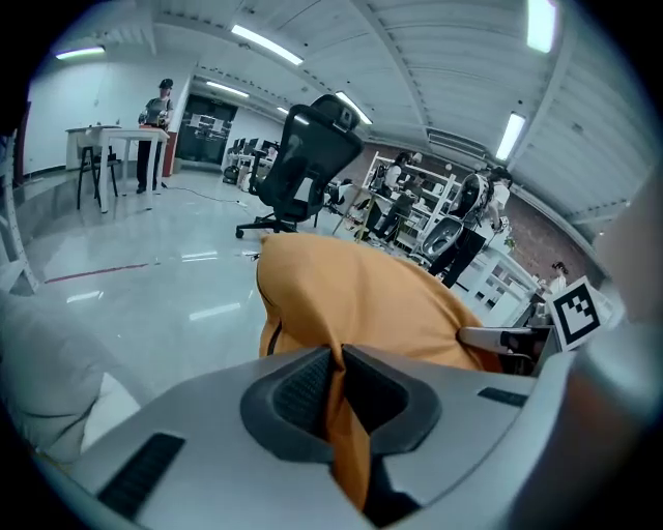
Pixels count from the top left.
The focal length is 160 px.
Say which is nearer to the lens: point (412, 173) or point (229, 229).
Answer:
point (229, 229)
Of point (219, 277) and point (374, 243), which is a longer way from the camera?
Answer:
point (374, 243)
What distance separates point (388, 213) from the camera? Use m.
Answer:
2.84 metres
